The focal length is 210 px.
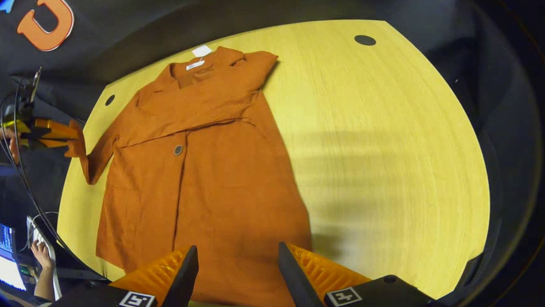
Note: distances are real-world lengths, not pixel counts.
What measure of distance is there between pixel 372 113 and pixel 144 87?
0.62 meters

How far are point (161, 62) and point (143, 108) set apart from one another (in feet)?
0.91

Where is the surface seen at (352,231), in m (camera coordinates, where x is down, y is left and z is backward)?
(0.116, -0.113, -0.240)

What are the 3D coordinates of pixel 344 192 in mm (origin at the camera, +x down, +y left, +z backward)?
(60, -103, -269)

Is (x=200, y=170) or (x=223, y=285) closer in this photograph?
(x=223, y=285)

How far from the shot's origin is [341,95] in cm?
34.3

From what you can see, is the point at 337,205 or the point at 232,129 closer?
the point at 337,205

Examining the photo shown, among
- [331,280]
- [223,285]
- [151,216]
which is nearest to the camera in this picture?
[331,280]

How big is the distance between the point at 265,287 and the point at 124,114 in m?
0.60

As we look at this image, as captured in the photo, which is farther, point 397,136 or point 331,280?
point 397,136

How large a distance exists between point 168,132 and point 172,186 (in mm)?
140

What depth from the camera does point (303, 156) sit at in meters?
0.31

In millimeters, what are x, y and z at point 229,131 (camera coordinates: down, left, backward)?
(-45, 77, -355)

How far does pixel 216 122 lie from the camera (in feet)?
1.18

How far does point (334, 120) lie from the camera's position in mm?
324

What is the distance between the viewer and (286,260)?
12.9 cm

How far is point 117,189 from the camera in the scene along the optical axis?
1.149 ft

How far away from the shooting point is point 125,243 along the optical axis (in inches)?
11.09

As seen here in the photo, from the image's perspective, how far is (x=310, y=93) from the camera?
0.36 m

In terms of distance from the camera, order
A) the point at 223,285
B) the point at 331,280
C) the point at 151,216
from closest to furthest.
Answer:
the point at 331,280 < the point at 223,285 < the point at 151,216

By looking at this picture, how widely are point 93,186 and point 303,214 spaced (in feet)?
1.79

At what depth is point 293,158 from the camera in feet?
1.02

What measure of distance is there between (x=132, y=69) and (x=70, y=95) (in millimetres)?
422
